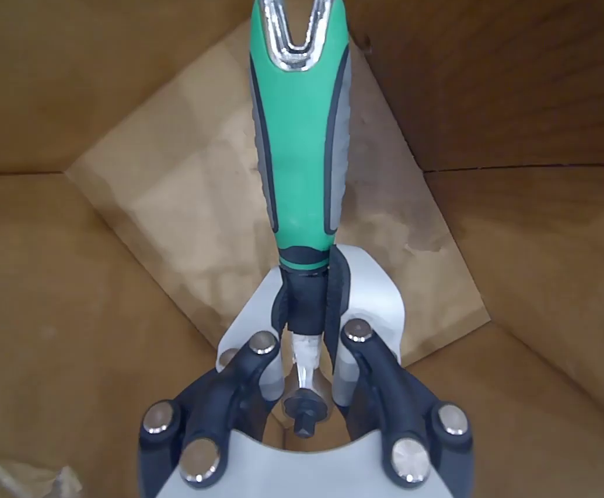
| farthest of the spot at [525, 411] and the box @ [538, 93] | the spot at [525, 411] |
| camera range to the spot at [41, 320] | 137 millimeters |
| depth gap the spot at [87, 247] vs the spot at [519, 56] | 103 millimeters |
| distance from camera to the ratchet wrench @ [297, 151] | 92 millimeters |
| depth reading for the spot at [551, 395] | 164 millimeters |
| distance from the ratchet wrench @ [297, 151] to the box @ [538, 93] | 83 millimeters |
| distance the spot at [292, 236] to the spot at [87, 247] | 158 millimeters |
